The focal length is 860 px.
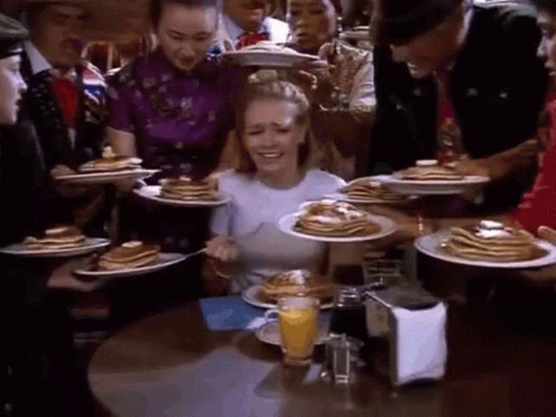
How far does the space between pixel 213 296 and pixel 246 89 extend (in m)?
0.54

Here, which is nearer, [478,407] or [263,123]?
[478,407]

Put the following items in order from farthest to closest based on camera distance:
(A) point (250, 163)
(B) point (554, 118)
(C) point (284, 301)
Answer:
(A) point (250, 163) → (B) point (554, 118) → (C) point (284, 301)

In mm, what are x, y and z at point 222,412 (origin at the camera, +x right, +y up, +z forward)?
(-80, -293, 1231)

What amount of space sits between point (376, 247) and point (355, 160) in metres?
0.51

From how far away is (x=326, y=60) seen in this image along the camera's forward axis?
2348 millimetres

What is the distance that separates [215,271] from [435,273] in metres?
0.53

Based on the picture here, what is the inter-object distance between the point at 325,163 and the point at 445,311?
1.06m

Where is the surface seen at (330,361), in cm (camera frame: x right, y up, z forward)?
(8, -25, 138)

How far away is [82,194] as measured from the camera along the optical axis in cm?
224

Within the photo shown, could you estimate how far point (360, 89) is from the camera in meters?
2.42

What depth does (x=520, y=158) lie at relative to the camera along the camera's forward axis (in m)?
2.05

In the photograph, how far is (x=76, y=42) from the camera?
2.28 metres

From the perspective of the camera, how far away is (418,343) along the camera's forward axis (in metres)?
1.32

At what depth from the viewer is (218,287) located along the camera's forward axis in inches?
84.4

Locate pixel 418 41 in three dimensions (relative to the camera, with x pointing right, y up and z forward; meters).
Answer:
(0.33, 0.39, 2.02)

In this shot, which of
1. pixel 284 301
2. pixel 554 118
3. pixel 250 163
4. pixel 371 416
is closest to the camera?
pixel 371 416

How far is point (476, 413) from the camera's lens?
4.01 feet

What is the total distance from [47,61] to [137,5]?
1.09 ft

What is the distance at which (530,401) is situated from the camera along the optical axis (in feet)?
4.12

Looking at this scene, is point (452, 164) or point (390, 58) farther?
point (390, 58)

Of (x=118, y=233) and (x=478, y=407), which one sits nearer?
(x=478, y=407)

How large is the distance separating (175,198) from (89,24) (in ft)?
2.34
